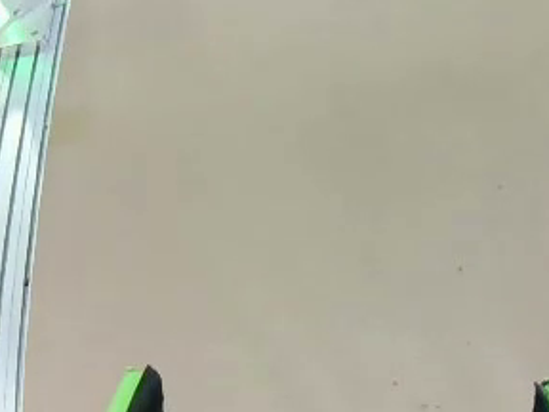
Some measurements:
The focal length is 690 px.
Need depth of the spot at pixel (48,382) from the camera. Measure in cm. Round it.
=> 50 centimetres
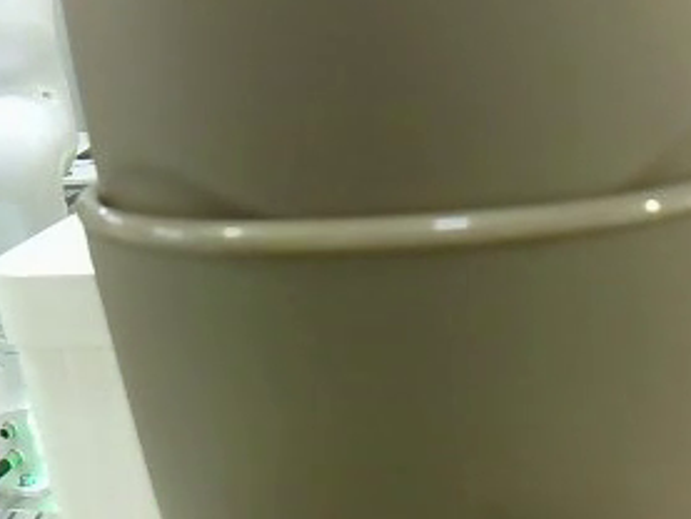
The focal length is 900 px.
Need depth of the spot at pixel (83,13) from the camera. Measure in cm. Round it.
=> 7 centimetres
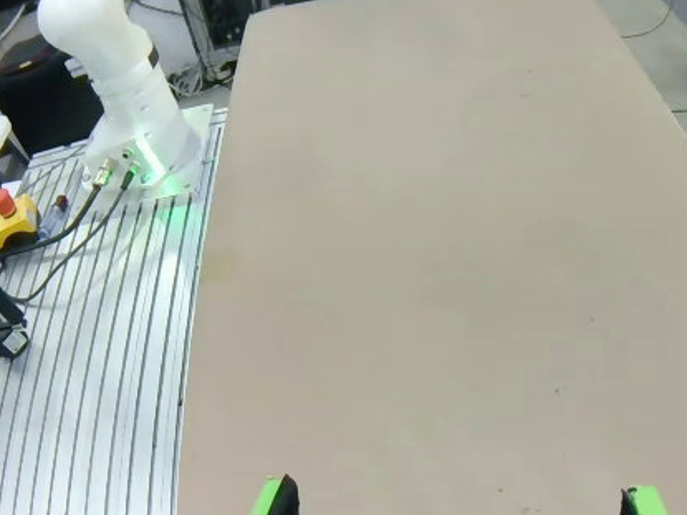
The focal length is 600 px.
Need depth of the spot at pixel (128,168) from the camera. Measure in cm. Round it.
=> 94 centimetres
